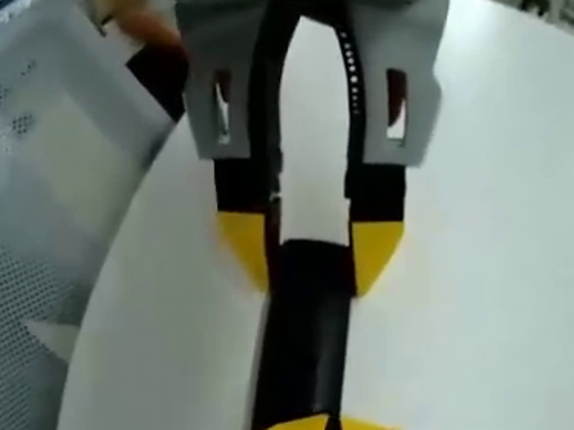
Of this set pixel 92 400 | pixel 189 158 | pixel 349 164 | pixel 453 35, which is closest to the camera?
pixel 349 164

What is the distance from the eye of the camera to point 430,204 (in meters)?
0.18

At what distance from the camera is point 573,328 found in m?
0.12

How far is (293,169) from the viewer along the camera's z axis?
0.666 feet

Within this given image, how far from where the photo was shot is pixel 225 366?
0.464 feet

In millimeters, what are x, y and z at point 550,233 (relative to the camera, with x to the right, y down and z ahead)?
(170, 6, 160)

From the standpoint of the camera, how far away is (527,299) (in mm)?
140

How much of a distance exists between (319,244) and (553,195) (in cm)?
17.8

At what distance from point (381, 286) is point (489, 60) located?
0.967ft

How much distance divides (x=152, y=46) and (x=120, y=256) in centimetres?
86.4

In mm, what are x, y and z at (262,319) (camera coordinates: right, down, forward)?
(-13, 51, 153)

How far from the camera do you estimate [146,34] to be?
76.2 centimetres

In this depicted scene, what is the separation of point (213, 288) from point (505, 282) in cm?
16.1

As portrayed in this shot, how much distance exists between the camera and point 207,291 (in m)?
0.16

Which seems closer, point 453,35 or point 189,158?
point 189,158

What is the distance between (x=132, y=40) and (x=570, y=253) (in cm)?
103.5

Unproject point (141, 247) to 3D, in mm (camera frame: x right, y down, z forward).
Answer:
(-89, 17, 183)

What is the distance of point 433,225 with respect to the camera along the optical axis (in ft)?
0.56

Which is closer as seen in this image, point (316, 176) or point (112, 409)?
point (112, 409)

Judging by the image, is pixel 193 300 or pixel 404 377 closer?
pixel 404 377

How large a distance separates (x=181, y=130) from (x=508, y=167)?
244 millimetres

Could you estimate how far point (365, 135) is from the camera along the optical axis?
0.354ft

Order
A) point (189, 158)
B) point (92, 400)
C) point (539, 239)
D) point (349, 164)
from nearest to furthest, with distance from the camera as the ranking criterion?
point (349, 164)
point (92, 400)
point (539, 239)
point (189, 158)
